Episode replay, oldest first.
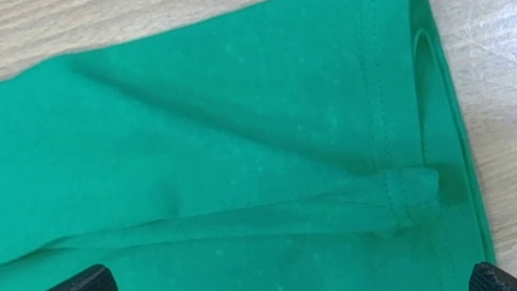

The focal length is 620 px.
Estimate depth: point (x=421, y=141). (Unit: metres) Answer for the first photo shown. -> 0.243
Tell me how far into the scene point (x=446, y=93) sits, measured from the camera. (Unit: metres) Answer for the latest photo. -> 0.239
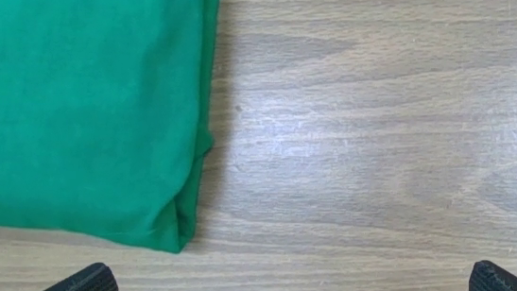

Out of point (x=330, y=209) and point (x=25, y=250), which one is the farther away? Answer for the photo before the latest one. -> point (x=25, y=250)
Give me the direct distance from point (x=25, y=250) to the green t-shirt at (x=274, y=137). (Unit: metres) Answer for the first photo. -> 0.137
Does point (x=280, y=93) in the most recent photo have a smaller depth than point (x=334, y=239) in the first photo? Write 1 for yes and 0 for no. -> 0
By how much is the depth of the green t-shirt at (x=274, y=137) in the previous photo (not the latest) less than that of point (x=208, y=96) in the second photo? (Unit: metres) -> 0.043
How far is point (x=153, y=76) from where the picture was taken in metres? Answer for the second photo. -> 0.288
